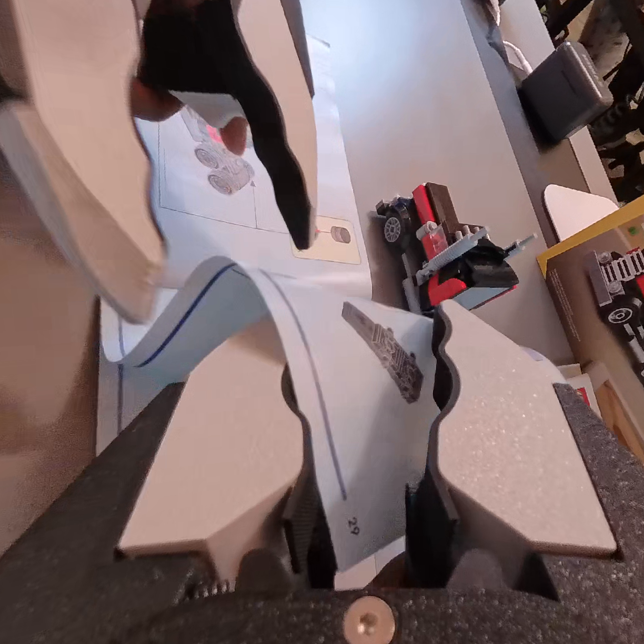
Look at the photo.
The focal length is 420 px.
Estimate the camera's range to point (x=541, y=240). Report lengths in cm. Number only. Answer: 35
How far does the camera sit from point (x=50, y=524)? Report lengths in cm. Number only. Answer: 7
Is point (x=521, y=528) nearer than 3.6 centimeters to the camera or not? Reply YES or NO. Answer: NO
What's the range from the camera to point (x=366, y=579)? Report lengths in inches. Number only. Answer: 7
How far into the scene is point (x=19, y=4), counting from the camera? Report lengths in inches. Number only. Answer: 4
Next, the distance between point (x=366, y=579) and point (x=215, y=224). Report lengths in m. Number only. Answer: 0.17
